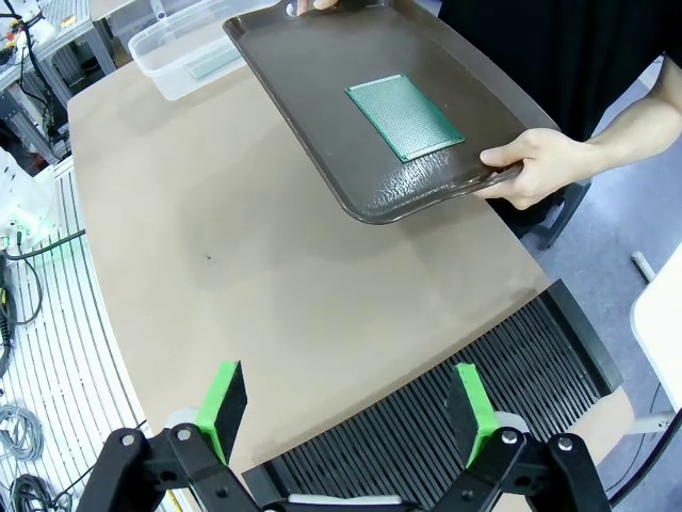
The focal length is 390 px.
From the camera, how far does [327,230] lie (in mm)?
559

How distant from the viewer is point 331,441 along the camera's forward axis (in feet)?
1.393

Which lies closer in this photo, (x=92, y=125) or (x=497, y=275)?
(x=497, y=275)

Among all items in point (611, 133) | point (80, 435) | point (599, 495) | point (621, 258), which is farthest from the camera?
point (621, 258)

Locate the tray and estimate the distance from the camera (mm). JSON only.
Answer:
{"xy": [310, 76], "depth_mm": 452}

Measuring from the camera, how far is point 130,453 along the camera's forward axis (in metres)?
0.081

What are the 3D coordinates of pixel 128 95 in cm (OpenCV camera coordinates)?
(-47.0, -37.5, 69.8)

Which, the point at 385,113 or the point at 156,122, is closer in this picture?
the point at 385,113

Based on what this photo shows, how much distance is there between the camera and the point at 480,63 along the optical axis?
455 millimetres

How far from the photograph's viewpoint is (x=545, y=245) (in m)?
1.433

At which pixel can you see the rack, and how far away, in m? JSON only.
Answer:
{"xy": [416, 427], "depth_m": 0.429}

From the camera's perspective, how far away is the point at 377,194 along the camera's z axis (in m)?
0.382

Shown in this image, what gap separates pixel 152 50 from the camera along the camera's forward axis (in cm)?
67.8

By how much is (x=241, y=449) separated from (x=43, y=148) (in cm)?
199.2

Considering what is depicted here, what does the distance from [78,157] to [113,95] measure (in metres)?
0.178

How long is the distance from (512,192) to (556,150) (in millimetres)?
69

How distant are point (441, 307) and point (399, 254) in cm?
9.7

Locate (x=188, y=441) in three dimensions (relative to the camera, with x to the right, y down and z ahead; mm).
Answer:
(-40, 45, 87)

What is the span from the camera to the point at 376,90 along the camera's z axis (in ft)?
1.461
